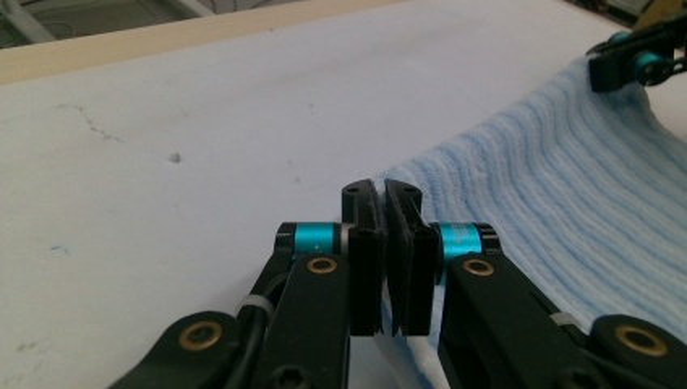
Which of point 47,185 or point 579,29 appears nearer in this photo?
point 47,185

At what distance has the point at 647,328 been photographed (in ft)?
0.176

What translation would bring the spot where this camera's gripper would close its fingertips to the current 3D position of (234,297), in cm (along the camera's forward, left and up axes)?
(1.7, 5.0, -3.1)

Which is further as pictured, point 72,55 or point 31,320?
point 72,55

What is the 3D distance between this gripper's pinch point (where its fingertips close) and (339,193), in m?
0.061

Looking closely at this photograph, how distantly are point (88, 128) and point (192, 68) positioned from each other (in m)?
0.073

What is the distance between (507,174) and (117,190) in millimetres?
191

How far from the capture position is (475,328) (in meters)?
0.060

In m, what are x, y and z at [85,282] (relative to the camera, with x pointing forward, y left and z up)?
(0.124, 0.092, -0.031)

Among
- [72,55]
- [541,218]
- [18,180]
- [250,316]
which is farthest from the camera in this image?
[72,55]

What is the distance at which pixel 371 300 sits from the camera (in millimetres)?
80

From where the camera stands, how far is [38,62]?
20.1 cm

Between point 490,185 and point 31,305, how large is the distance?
0.645 ft

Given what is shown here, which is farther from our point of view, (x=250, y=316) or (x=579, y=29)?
(x=579, y=29)

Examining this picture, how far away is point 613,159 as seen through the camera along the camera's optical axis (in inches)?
8.63

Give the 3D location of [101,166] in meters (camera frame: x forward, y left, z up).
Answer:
(0.159, 0.110, 0.013)

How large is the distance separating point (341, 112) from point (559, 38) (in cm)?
30.3

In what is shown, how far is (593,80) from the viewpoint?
22.6cm

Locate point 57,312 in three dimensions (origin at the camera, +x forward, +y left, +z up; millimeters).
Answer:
(117, 96, -39)

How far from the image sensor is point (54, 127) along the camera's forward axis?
6.65 inches

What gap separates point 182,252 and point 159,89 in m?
0.111

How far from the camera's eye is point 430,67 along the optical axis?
27.5cm

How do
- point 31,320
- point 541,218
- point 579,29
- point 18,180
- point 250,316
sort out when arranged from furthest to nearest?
point 579,29, point 541,218, point 18,180, point 31,320, point 250,316

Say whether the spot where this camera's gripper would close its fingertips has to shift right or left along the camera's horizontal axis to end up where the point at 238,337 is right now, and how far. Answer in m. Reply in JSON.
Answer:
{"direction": "left", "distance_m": 0.026}

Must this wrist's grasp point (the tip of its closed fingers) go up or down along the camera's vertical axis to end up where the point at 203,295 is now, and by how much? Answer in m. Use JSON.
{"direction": "down", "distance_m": 0.030}

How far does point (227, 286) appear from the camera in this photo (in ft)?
0.435

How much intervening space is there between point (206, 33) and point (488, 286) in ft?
0.860
